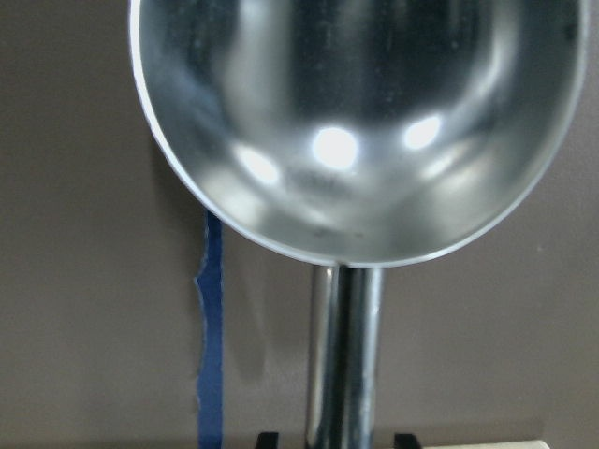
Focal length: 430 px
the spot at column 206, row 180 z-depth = 100 mm
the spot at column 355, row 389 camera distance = 104 mm
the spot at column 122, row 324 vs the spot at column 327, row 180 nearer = the spot at column 327, row 180
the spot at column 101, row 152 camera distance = 134 mm
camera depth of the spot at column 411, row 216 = 109 mm
